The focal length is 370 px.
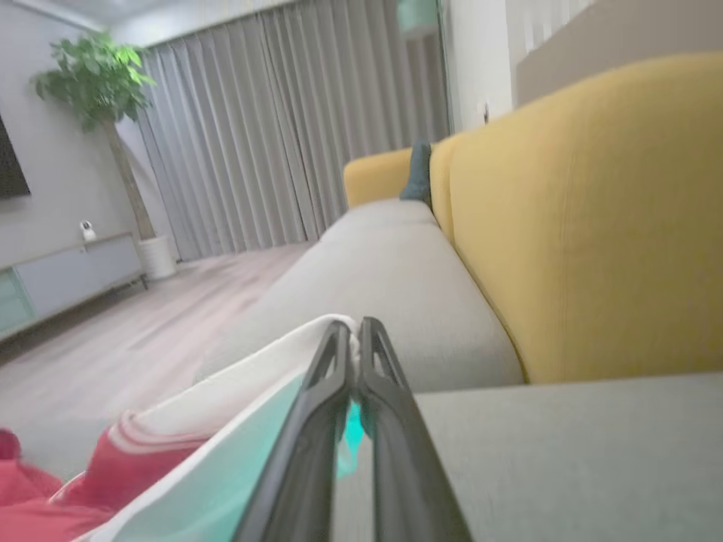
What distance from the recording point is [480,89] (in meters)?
2.15

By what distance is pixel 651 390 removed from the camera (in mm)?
358

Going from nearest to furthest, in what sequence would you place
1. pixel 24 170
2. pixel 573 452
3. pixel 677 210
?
1. pixel 573 452
2. pixel 677 210
3. pixel 24 170

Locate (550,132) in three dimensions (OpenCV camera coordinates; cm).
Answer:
(23.0, -16.9, 46.9)

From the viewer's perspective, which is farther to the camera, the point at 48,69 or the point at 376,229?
the point at 48,69

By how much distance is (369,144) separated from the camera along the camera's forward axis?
11.770 feet

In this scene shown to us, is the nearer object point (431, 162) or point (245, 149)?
point (431, 162)

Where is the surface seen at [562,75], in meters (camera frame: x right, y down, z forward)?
(0.586, -0.568, 1.126)

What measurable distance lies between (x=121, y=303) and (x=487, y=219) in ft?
9.23

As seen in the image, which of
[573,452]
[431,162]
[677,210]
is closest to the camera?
[573,452]

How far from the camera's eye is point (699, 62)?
1.332ft

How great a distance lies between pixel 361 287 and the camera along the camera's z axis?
820 mm

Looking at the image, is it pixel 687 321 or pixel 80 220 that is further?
pixel 80 220

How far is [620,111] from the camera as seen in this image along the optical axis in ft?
1.34

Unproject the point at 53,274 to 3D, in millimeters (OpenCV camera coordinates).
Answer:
(-1908, 17, 2209)

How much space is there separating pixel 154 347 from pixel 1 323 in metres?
0.96

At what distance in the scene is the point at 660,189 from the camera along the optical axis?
0.40m

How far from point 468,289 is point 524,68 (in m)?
1.12

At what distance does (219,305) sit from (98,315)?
104.6 cm

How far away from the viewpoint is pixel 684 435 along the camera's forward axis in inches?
11.24

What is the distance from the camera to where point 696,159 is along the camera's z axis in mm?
392

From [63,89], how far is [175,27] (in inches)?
47.72

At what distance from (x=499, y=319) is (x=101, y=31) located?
4356 mm
